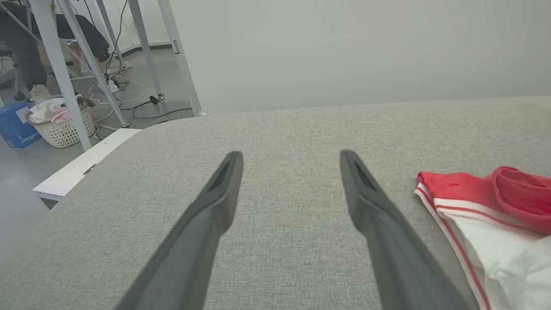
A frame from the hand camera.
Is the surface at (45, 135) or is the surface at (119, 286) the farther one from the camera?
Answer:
The surface at (45, 135) is the farther one.
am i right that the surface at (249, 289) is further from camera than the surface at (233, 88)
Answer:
No
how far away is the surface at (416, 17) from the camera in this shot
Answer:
521 millimeters, roughly.
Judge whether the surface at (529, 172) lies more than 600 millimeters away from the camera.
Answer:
No
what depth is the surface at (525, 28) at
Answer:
It's about 499 millimeters away.
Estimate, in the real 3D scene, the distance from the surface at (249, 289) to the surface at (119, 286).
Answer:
~116 millimeters
